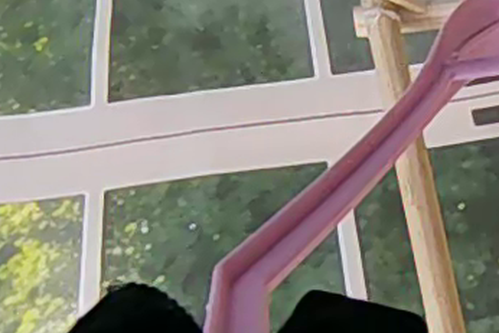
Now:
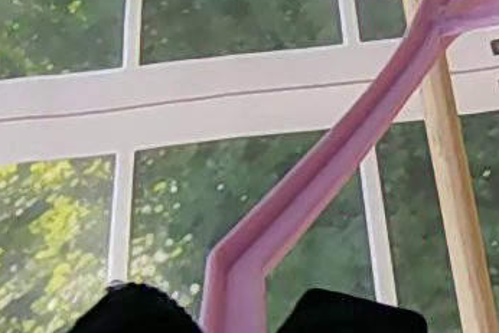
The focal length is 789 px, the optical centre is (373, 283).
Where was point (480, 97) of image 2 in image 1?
[453, 128]
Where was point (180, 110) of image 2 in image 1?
[151, 148]
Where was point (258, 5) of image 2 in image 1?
[228, 39]
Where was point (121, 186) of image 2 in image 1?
[91, 228]
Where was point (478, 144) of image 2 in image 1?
[451, 177]
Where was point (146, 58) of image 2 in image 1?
[114, 95]
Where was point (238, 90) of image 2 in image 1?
[209, 125]
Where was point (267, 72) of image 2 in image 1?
[238, 107]
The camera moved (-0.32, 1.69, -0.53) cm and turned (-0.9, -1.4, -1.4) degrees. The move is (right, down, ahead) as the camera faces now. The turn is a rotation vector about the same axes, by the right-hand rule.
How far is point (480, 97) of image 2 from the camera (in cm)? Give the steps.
Same point in image 1: (453, 128)
Lens distortion: small
Corrected for the turn = (453, 128) rotated by (0.9, 1.4, 1.4) degrees = (477, 117)
Parallax in y = 117 - 97 = 20 px
Pixels from centre = 117 - 283 = -166 px
Depth = (focal length * move down - pixels from centre * move ahead) / parallax = (789 * 1.69 - (-166) * (-0.53)) / 20 = (1333.41 - 87.98) / 20 = 1245.43 / 20 = 62.3 cm
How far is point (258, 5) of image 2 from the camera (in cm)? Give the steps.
Same point in image 1: (228, 39)
Lens distortion: small
Corrected for the turn = (228, 39) rotated by (0.9, 1.4, 1.4) degrees = (253, 23)
Parallax in y = 23 - 5 = 18 px
Pixels from centre = 23 - 283 = -260 px
Depth = (focal length * move down - pixels from centre * move ahead) / parallax = (789 * 1.69 - (-260) * (-0.53)) / 18 = (1333.41 - 137.8) / 18 = 1195.61 / 18 = 66.4 cm
